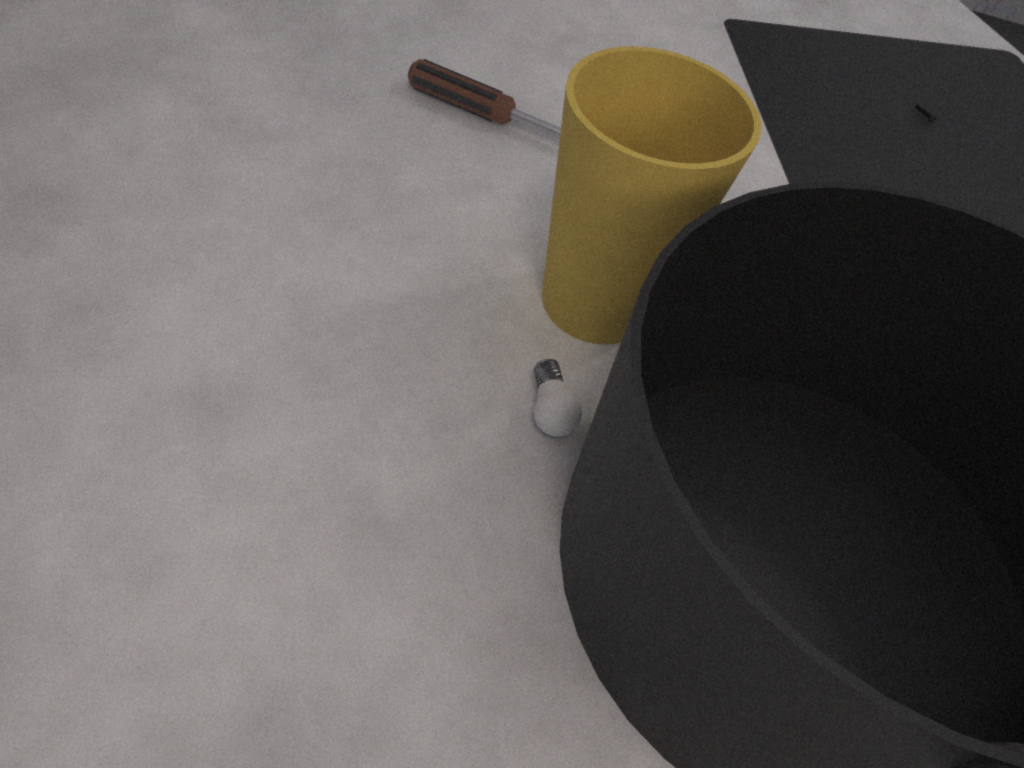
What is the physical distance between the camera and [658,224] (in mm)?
311

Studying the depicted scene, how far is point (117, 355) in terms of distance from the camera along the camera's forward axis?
338 mm

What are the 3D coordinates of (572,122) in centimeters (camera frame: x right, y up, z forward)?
(2.3, 9.8, 30.0)

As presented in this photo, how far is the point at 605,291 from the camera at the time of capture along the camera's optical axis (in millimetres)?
349

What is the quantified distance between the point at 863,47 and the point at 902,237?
1.196 ft

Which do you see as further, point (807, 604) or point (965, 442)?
point (965, 442)

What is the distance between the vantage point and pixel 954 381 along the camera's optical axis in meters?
0.339

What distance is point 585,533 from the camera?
0.897ft

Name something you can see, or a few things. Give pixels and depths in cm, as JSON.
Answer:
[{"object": "cup", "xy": [632, 189], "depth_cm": 29.8}, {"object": "screwdriver", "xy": [471, 96], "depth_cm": 46.3}]

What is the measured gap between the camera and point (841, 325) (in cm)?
34.7

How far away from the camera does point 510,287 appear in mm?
396

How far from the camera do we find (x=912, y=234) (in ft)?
1.003

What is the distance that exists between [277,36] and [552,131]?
0.183 metres

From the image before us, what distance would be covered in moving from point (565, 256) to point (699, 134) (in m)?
0.077

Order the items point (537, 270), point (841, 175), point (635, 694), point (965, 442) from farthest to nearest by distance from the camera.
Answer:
point (841, 175) → point (537, 270) → point (965, 442) → point (635, 694)

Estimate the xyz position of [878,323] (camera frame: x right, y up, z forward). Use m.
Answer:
(0.156, 0.026, 0.341)

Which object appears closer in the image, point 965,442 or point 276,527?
point 276,527
